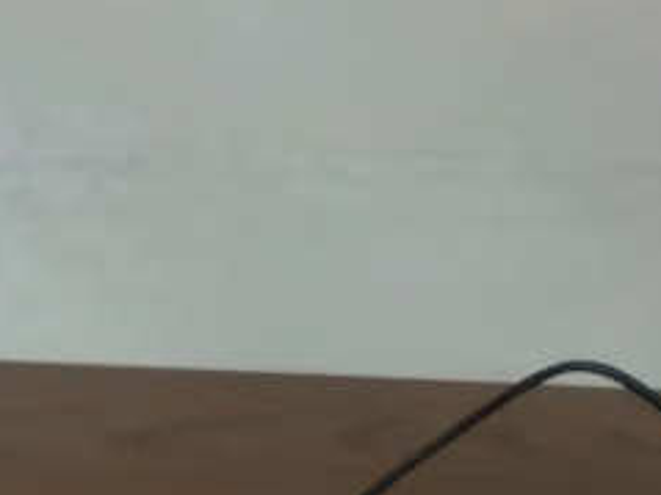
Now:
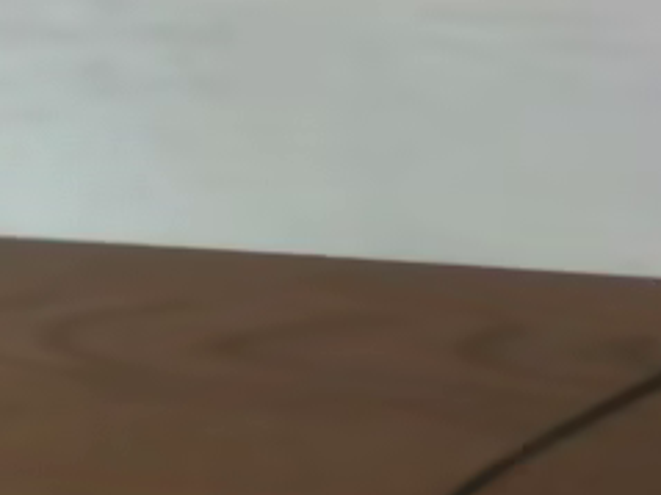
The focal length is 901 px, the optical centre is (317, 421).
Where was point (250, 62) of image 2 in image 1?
[156, 194]
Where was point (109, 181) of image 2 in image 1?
[23, 303]
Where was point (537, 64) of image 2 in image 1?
[407, 196]
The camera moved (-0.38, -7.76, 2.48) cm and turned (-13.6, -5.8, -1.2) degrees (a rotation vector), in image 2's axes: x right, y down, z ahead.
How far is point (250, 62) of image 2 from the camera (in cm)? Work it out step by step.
In image 1: (156, 194)
Lens distortion: small
Without the rotation = (156, 194) rotated by (13.6, 5.8, 1.2) degrees = (246, -51)
Parallax in y = -51 - 62 = -113 px
Pixels from centre = -51 - 421 = -472 px
Depth = (focal length * move down - pixels from centre * move ahead) / parallax = (901 * (-7.76) - (-472) * 2.48) / (-113) = (-6991.76 - (-1170.56)) / (-113) = -5821.2 / (-113) = 51.5 cm
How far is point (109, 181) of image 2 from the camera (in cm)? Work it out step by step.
In image 1: (23, 303)
Lens distortion: small
Without the rotation = (23, 303) rotated by (13.6, 5.8, 1.2) degrees = (111, 75)
Parallax in y = 75 - 181 = -106 px
Pixels from centre = 75 - 421 = -346 px
Depth = (focal length * move down - pixels from centre * move ahead) / parallax = (901 * (-7.76) - (-346) * 2.48) / (-106) = (-6991.76 - (-858.08)) / (-106) = -6133.68 / (-106) = 57.9 cm
